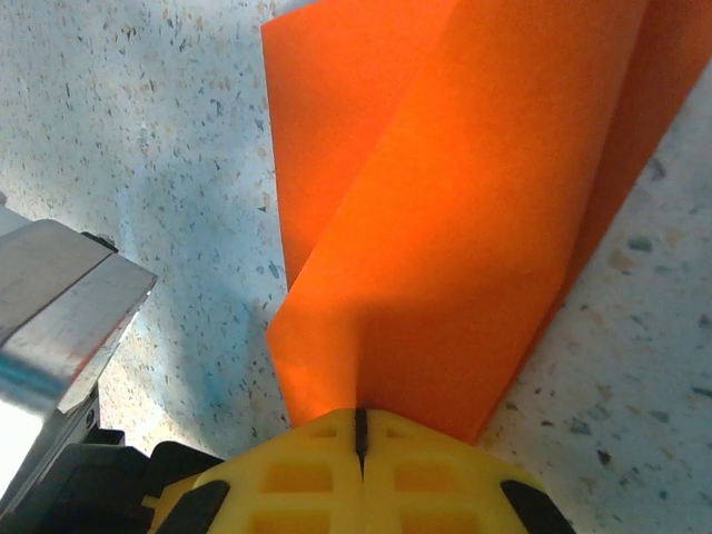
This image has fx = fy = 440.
between the point at <567, 292> and the point at <296, 190> which is further from camera
The point at <296, 190> is the farther one.
Could you work out the distance between the point at <296, 190> and the point at <425, 266>?
approx 3.8cm
Taking depth into account, what's the distance between the point at <673, 465> and the point at <567, 292>?
Best guess: 2.9cm.
